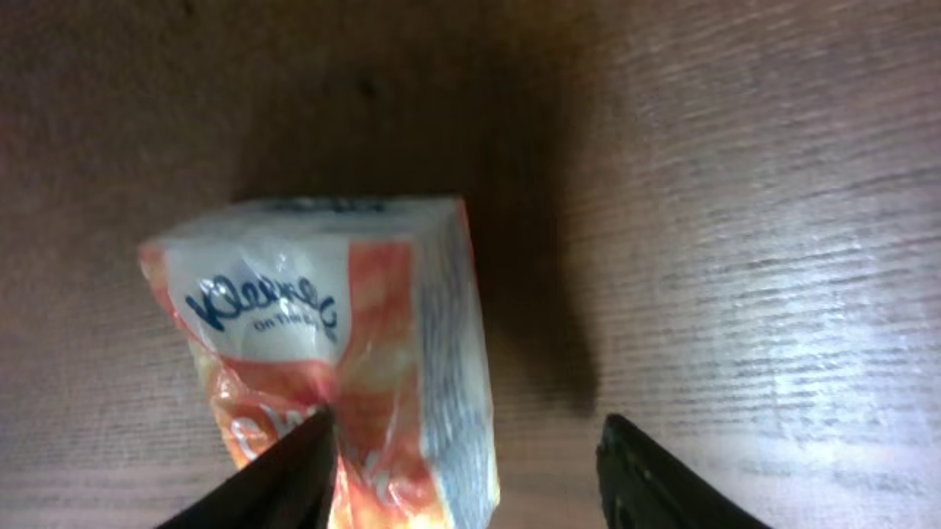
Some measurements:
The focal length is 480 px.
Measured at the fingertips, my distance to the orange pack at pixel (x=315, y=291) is 44 mm.
